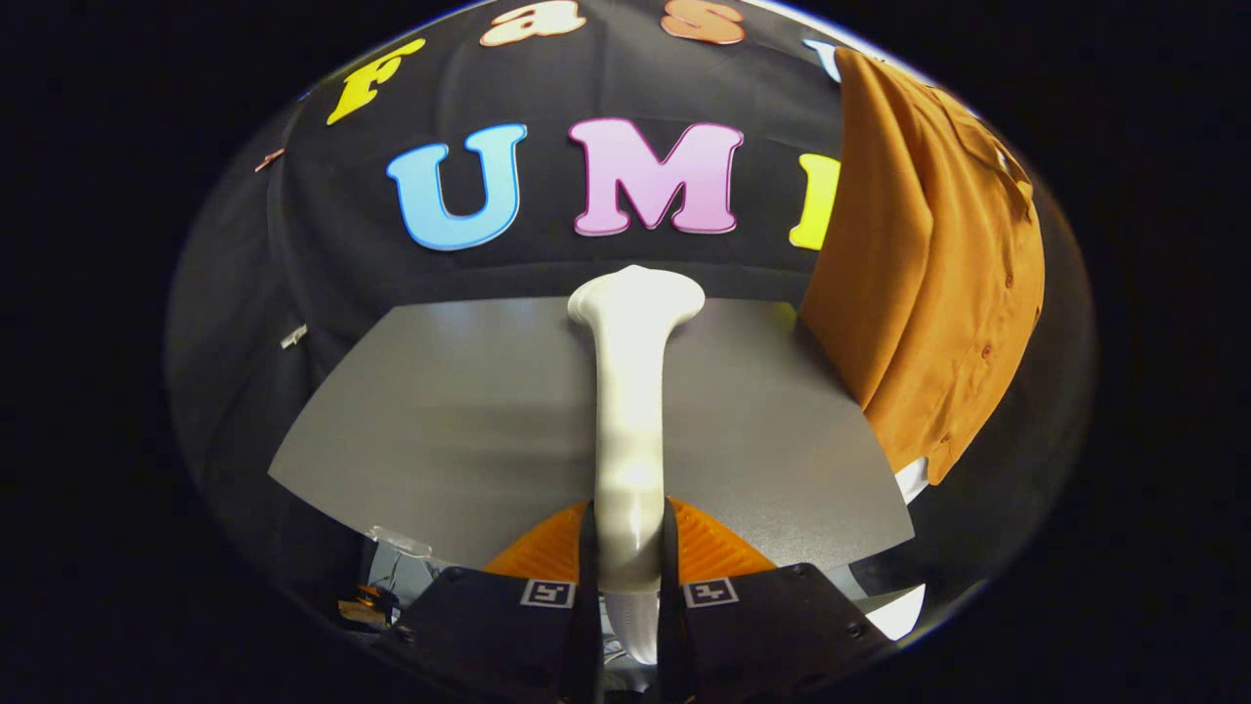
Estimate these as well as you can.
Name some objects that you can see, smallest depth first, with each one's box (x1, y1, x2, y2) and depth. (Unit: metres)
- blue letter U: [386, 123, 527, 250]; 0.506 m
- pink letter M: [569, 118, 744, 236]; 0.512 m

